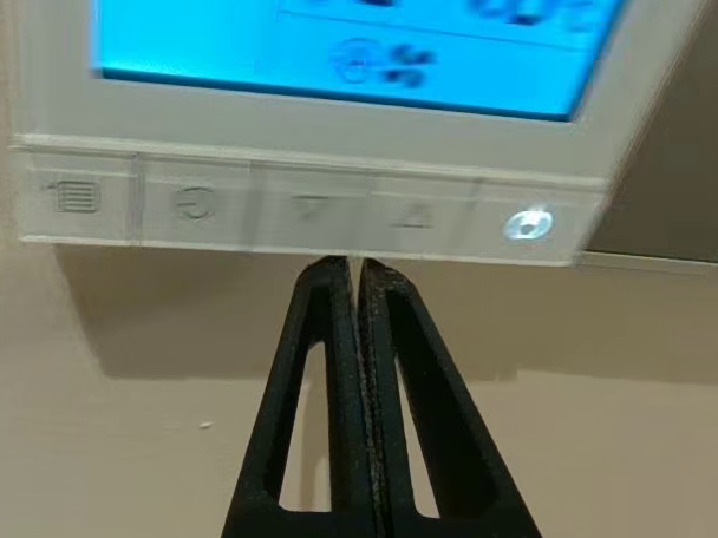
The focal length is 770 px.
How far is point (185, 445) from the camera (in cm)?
16.6
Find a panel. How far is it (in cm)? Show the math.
Position in the image: (350, 124)
Edge pixels: (18, 69), (671, 69)
Size in the image = 671 - 18 = 653 px
Actual size ≈ 8.9 cm
Depth = focal length * actual size / size in the image = 770 * 8.9 / 653 = 10.5 cm
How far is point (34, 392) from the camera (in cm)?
14.9
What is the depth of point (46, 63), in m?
0.094
